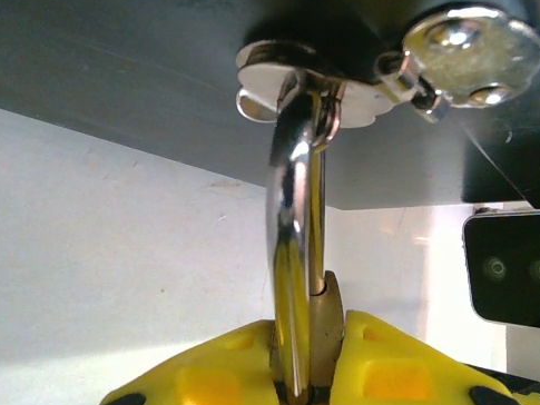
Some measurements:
> How far does the camera sit from the hasp at (287,91)? (Unit: millimeters) Roughly is fine.
65
> What is the Euclidean distance between the spot at pixel (17,155) and the hasp at (287,91)? (Unit: millimeters) Roughly is fine.
72
> Measure the straight-line distance from the spot at pixel (71,214) to the spot at pixel (65,224). (Unit: millimeters) Roughly is fine.
3
> The spot at pixel (130,265) from the spot at pixel (232,348), distance? (Unit: millimeters) Roughly is fine.
60
> What's the distance from my viewpoint to the spot at pixel (57,310)? (Unit: millimeters) Roughly is fine.
113
> Between the spot at pixel (57,310) and the spot at pixel (43,114), what's the distance? (Unit: millimeters) Roughly is fine.
49
> What is the depth value of the spot at pixel (130,265)? (Unit: millimeters) Roughly is fine.
128
